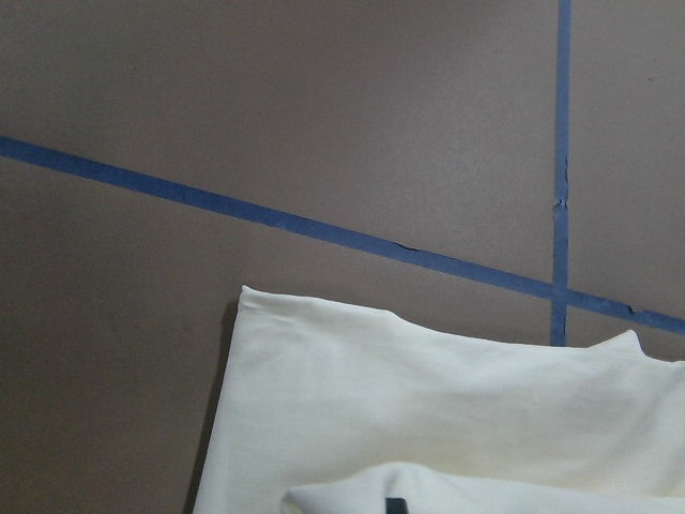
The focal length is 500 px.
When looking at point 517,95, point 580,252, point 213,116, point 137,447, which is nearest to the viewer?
point 137,447

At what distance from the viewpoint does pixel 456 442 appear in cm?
24.2

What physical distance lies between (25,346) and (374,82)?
23.5 centimetres

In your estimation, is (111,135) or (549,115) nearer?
(111,135)

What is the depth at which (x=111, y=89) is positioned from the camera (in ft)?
0.876

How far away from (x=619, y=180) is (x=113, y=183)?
0.310 metres

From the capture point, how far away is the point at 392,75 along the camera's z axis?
1.025 ft

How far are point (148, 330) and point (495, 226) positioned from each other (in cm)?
19.9

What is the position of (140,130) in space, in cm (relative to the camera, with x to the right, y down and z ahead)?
(-10.7, -6.9, 26.4)

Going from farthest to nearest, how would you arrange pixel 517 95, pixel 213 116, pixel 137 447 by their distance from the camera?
pixel 517 95 → pixel 213 116 → pixel 137 447

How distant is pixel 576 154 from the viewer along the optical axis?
0.329 metres

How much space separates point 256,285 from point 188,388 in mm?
58

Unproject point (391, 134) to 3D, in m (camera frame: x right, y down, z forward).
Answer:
(0.029, -0.075, 0.299)

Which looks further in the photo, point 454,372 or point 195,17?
point 195,17

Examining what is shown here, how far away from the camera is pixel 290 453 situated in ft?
0.737

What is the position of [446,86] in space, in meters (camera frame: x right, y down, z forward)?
(0.067, -0.111, 0.319)

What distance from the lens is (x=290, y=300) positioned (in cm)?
24.2

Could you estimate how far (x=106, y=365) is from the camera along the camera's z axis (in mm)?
226

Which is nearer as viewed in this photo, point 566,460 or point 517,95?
point 566,460

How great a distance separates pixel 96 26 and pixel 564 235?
298 mm

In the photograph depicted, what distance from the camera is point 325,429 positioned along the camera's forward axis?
0.758ft

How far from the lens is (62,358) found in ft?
0.730

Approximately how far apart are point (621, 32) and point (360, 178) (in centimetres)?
25.5
